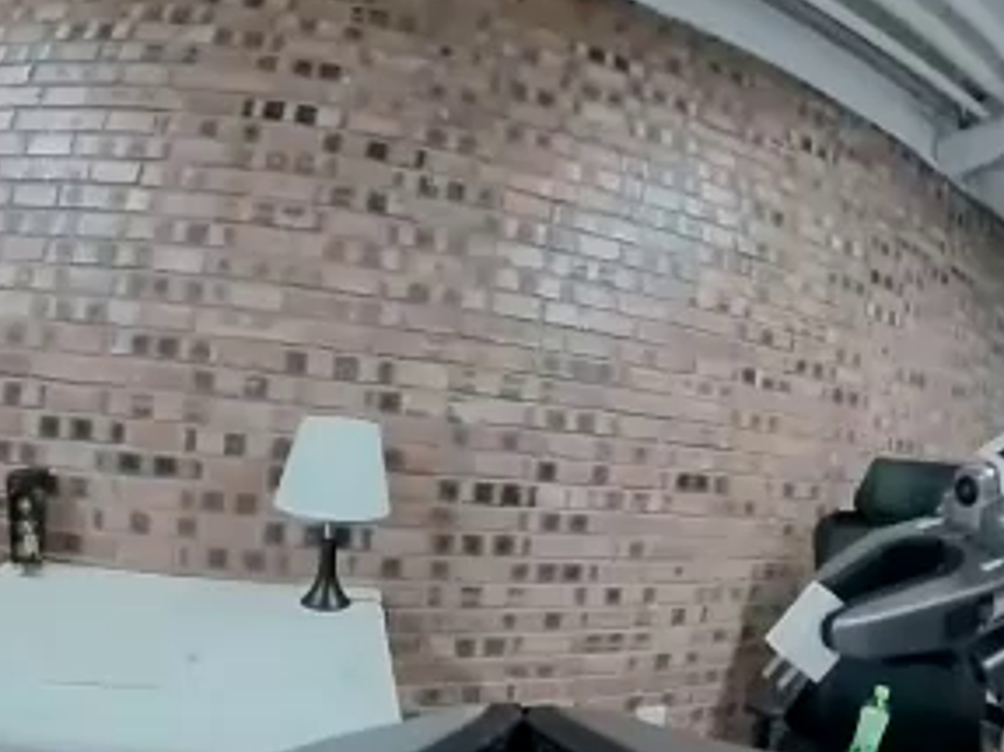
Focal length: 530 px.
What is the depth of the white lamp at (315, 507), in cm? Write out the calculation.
Real size ≈ 16.2 cm
Endpoints: (279, 495), (365, 524)
Size in pixels = √((365 − 279)² + (524 − 495)²) = 91 px
Depth = focal length × real size / size in pixels = 530 × 16.2 / 91 = 94.4 cm
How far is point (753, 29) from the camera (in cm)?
134.5
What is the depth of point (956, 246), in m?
1.754
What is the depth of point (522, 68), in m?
1.128
